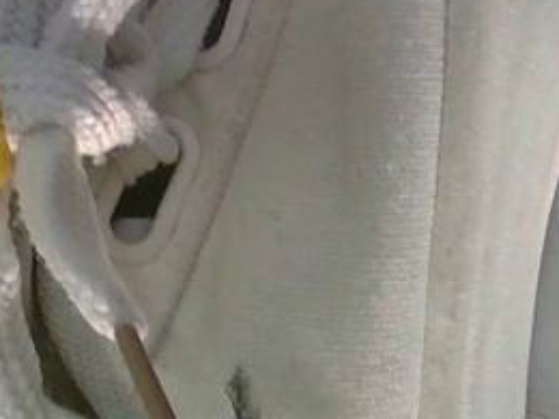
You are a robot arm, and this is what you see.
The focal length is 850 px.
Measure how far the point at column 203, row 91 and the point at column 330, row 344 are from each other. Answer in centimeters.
Just about 4.1 centimeters.
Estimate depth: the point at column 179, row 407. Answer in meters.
I'd say 0.116 meters.
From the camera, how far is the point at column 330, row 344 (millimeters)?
Estimated at 121 millimeters.
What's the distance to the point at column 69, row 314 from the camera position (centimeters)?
About 11.3 centimeters from the camera.
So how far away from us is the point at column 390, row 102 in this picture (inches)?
Its depth is about 4.9 inches.
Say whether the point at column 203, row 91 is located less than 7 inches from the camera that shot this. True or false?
true
